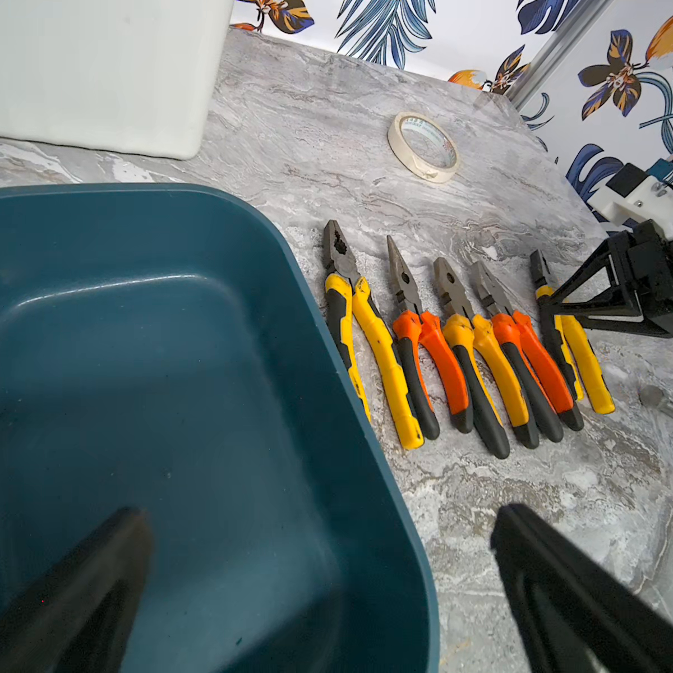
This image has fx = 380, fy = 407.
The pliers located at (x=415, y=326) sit eight inches from the gripper's fingertips.
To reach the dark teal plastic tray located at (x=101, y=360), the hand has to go left.
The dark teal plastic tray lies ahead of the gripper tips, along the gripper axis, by four inches.
